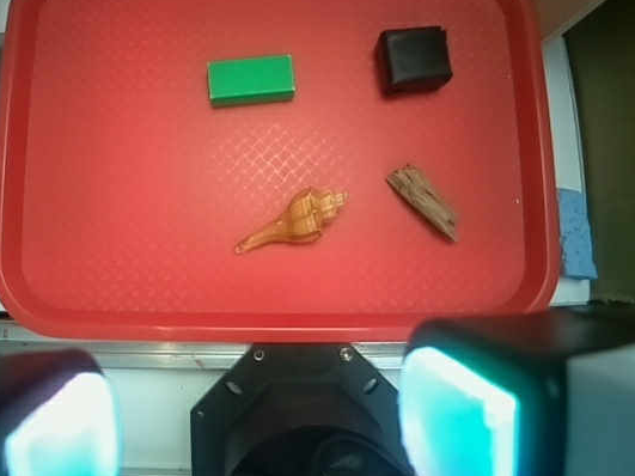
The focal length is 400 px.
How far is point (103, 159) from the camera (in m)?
0.289
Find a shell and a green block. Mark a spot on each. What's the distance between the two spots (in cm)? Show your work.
Shell: pixel (294, 220), depth ≈ 26.8 cm
Green block: pixel (249, 79), depth ≈ 28.2 cm
Difference across the image ≈ 10.7 cm
Depth difference = 28.2 − 26.8 = 1.4 cm
Straight-line distance = √(difference across the image² + depth difference²) = √(10.7² + 1.4²) = 10.8 cm
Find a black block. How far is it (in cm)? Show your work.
Location: (414, 59)
Edges: (379, 64), (449, 56)
Size in the image = √((449 − 379)² + (64 − 56)²) = 70 px
Real size ≈ 5.0 cm
Depth = focal length × real size / size in the image = 400 × 5.0 / 70 = 28.6 cm
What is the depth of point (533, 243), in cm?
28.5
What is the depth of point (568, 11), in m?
0.257
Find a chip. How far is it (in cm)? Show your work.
Location: (422, 201)
Edges: (396, 170), (456, 230)
Size in the image = √((456 − 396)² + (230 − 170)²) = 85 px
Real size ≈ 6.2 cm
Depth = focal length × real size / size in the image = 400 × 6.2 / 85 = 29.2 cm
